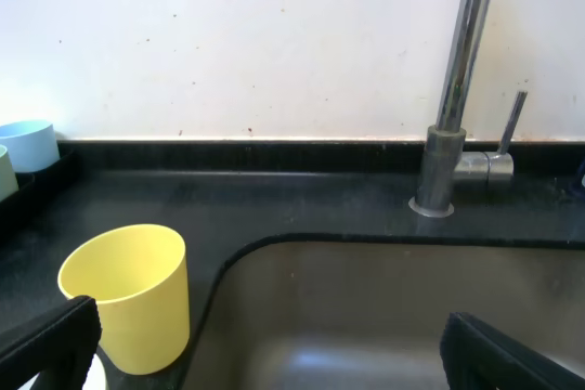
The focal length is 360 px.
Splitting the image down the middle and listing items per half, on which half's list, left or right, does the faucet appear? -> Right.
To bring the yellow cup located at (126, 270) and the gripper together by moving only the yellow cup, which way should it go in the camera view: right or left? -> Right.
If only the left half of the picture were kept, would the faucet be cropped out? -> Yes.
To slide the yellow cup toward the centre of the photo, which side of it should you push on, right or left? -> Left.
